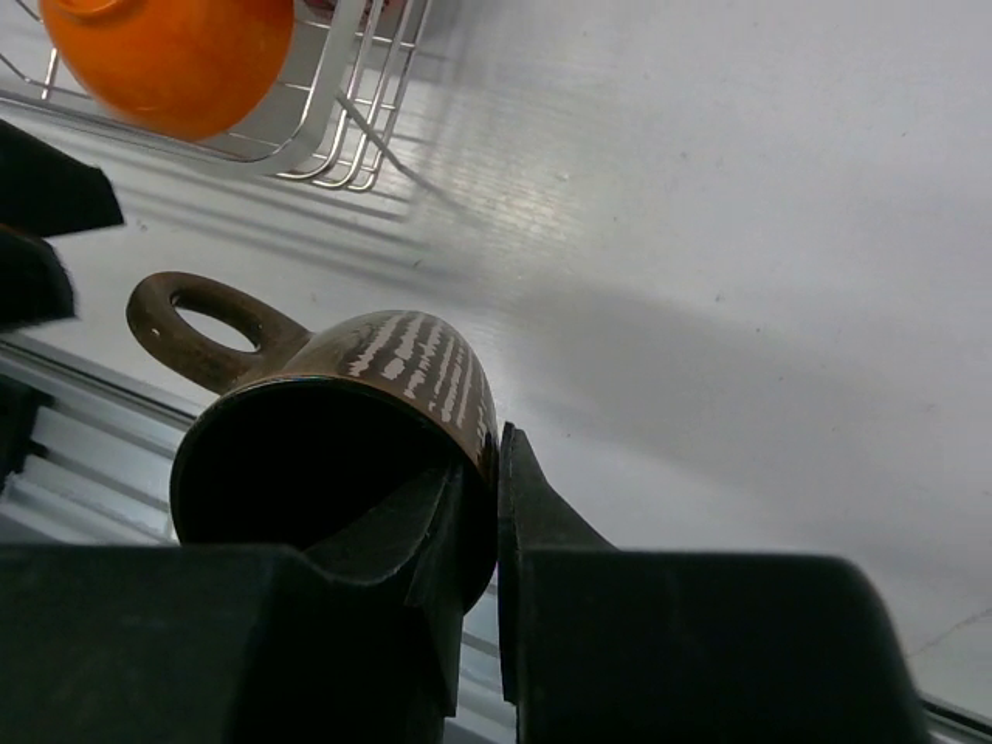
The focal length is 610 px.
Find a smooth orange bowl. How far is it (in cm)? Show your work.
Location: (180, 68)
Opposite edges: (72, 70), (279, 70)
Span in the image = 279 − 72 = 207 px
Real span ≈ 8.9 cm
Distance from the camera = focal length × real span ÷ span in the image = 610 × 8.9 ÷ 207 = 26.2 cm
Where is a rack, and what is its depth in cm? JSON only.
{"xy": [321, 127], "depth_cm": 20.4}
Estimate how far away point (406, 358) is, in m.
0.130
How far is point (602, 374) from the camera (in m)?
0.289
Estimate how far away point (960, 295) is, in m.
0.258
